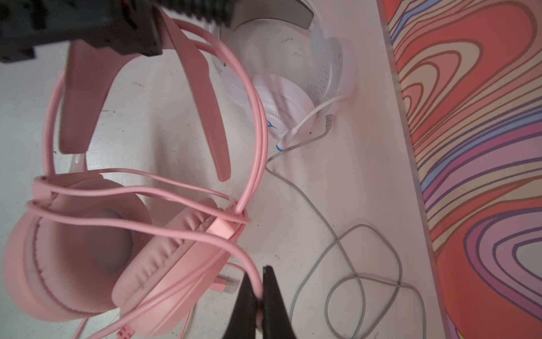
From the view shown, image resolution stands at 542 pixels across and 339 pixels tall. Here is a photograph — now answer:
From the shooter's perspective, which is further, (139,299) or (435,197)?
(435,197)

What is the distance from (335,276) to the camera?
0.327 meters

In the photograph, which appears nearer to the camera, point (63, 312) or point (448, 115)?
point (63, 312)

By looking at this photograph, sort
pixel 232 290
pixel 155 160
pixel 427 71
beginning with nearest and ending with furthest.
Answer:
pixel 155 160 → pixel 232 290 → pixel 427 71

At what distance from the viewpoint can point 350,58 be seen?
0.237m

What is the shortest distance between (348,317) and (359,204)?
17.9 cm

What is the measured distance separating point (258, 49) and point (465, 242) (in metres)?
0.487

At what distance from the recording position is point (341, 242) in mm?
333

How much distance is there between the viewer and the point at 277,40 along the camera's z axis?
318 mm

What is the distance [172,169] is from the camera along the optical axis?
0.846 feet

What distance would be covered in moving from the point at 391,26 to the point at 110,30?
51.1 centimetres

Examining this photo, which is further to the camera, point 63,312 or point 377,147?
point 377,147

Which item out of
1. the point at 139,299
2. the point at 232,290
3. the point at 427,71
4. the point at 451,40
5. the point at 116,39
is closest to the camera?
the point at 116,39

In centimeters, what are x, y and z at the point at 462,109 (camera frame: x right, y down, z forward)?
(31.9, -9.4, 33.8)

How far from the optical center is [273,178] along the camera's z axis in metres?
0.302

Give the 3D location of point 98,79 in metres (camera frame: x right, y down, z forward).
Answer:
(-0.136, -0.066, 0.140)

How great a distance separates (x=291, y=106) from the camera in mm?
214

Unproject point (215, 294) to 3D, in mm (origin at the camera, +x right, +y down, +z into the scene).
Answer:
(-81, 167, 267)

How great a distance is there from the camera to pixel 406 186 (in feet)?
1.260

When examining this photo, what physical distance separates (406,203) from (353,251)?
144mm

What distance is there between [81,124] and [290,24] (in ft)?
1.078

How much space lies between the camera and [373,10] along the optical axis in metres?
0.383

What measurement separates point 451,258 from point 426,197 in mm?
114
